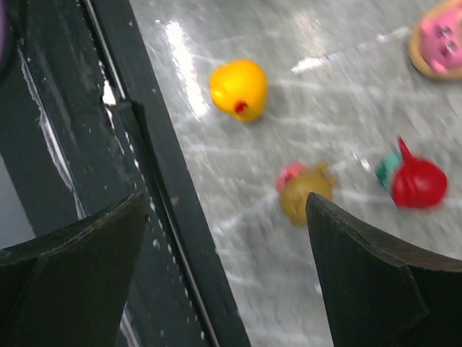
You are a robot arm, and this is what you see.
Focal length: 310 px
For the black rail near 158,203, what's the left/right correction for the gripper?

left: 6.1 cm

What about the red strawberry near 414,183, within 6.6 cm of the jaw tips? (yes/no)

no

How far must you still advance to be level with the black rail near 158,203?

about 6.2 cm

